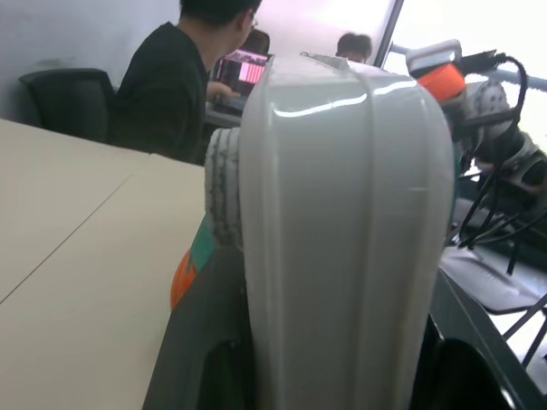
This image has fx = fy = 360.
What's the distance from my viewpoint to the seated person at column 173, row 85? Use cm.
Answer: 81.6
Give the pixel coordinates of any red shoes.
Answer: Not in this picture
